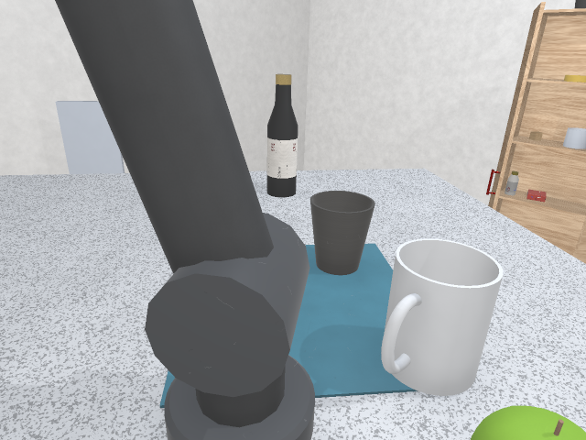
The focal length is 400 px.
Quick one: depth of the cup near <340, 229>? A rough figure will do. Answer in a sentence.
From the lens, the cup near <340, 229> is about 19 in away.

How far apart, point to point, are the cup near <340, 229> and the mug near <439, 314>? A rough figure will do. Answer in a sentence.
The vector from the cup near <340, 229> to the mug near <439, 314> has a length of 8 in.

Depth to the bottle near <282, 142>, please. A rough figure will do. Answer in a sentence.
Seen from the camera, the bottle near <282, 142> lies at a depth of 30 in.

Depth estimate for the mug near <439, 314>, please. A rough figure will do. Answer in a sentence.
The mug near <439, 314> sits 12 in from the camera.

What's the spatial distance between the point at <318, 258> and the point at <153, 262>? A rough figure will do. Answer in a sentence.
The real-world distance between the point at <318, 258> and the point at <153, 262> is approximately 9 in.

